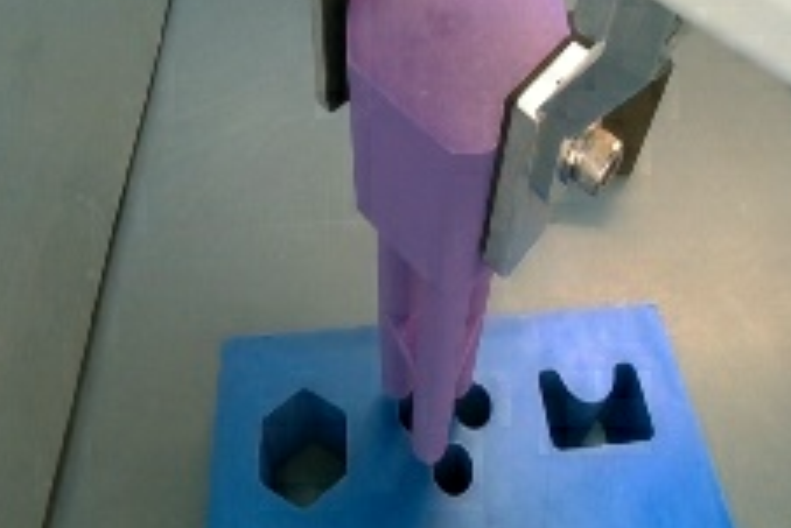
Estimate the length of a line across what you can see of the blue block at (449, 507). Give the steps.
True size ~ 22.4 cm
Edge pixels: (211, 507), (722, 507)
Size in pixels = 722 - 211 = 511 px
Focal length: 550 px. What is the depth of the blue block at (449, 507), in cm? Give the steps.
Depth = focal length * true size / size in pixels = 550 * 22.4 / 511 = 24.1 cm
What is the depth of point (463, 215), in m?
0.145
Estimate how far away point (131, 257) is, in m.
0.358
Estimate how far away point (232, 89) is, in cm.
43.5
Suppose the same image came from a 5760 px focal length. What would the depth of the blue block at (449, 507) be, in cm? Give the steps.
Depth = focal length * true size / size in pixels = 5760 * 22.4 / 511 = 252.5 cm
